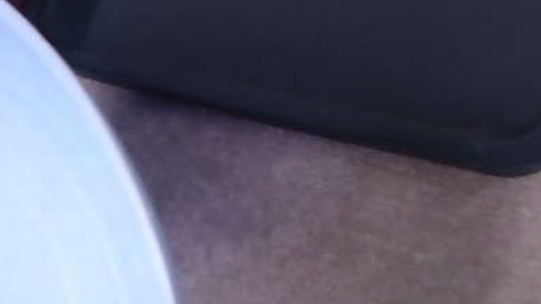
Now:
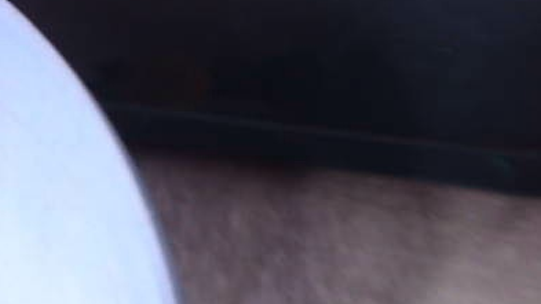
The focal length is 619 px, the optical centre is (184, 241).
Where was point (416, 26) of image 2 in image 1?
[430, 57]
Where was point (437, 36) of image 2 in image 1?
[443, 65]
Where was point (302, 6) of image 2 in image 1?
[353, 32]
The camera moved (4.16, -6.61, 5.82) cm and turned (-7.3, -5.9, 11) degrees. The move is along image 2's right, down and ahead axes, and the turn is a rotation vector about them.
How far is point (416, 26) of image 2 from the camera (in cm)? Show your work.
Match in image 1: (430, 57)
Lens distortion: small
With the camera's turn undone = (430, 57) rotated by (7.3, 5.9, -11) degrees = (470, -99)
Parallax in y = -99 - 26 = -125 px
Pixels from centre = -99 - 241 = -340 px
Depth = (focal length * move down - pixels from centre * move ahead) / parallax = (619 * (-6.61) - (-340) * 5.82) / (-125) = (-4091.59 - (-1978.8)) / (-125) = -2112.79 / (-125) = 16.9 cm
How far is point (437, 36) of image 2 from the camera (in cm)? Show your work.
Match in image 1: (443, 65)
Lens distortion: small
With the camera's turn undone = (443, 65) rotated by (7.3, 5.9, -11) degrees = (486, -93)
Parallax in y = -93 - 36 = -129 px
Pixels from centre = -93 - 241 = -334 px
Depth = (focal length * move down - pixels from centre * move ahead) / parallax = (619 * (-6.61) - (-334) * 5.82) / (-129) = (-4091.59 - (-1943.88)) / (-129) = -2147.71 / (-129) = 16.6 cm
